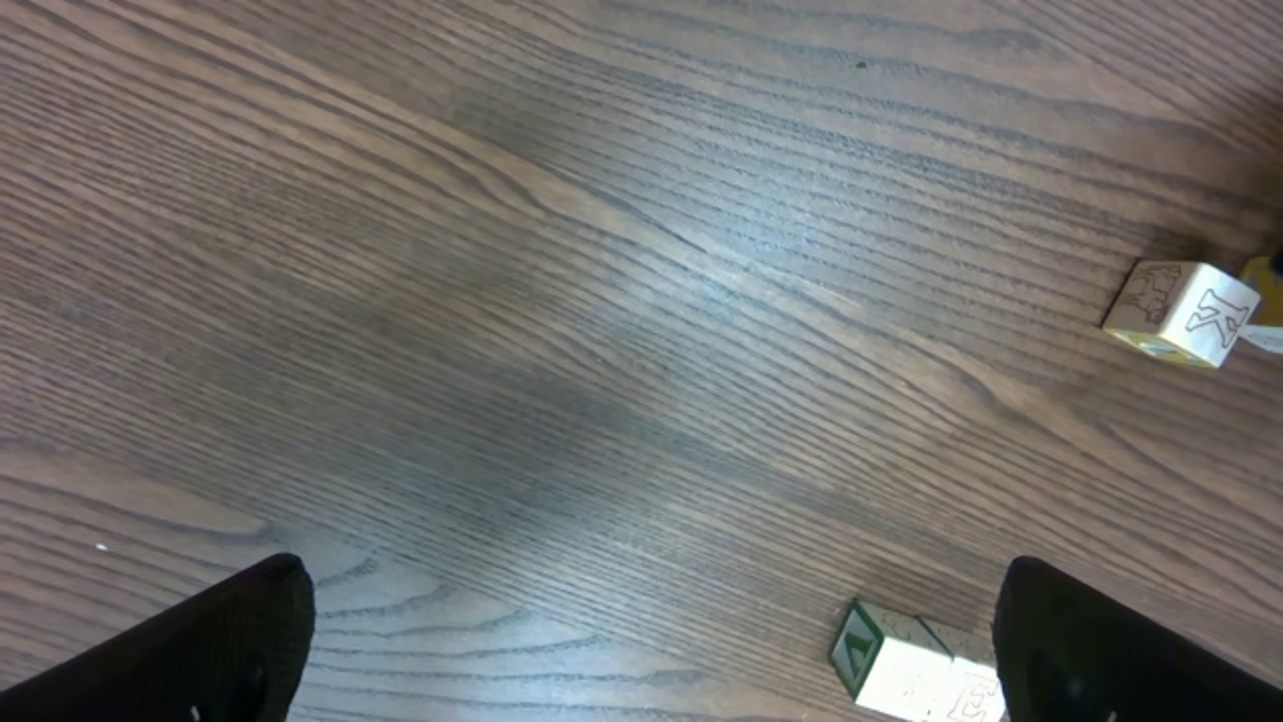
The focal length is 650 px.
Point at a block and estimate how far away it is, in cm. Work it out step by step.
Position in the image: (1183, 309)
Edges: (1157, 357), (1206, 265)
Apparent size = sqrt((1206 - 1157)^2 + (357 - 265)^2) = 104 px
Real size: about 3.9 cm
Depth = focal length * real size / apparent size = 650 * 3.9 / 104 = 24.4 cm
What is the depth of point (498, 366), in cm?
24.4
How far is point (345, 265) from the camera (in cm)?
23.3
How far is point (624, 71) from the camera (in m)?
0.232
